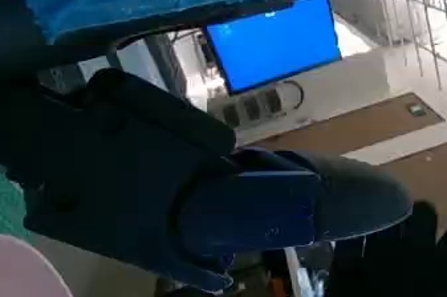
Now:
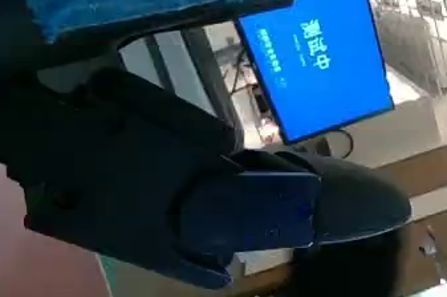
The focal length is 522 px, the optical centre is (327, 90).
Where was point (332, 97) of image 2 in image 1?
[278, 46]
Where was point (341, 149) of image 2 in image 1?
[291, 100]
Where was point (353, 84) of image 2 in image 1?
[300, 33]
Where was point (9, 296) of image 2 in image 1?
out of view
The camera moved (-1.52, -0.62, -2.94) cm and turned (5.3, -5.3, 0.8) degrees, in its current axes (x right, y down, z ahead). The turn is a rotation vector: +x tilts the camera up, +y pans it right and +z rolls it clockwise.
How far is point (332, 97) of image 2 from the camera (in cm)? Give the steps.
Match in image 1: (278, 46)
Lens distortion: small
With the camera's turn undone = (278, 46) rotated by (-5.3, 5.3, -0.8) degrees = (326, 95)
Shift in x = 326 − 332 = -6 px, too small to triangulate
Estimated depth ≈ 151.0 cm
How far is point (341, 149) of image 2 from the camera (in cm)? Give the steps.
Match in image 1: (291, 100)
Lens distortion: small
With the camera's turn undone = (291, 100) rotated by (-5.3, 5.3, -0.8) degrees = (340, 149)
Shift in x = 340 − 341 = -1 px, too small to triangulate
Estimated depth ≈ 486.7 cm
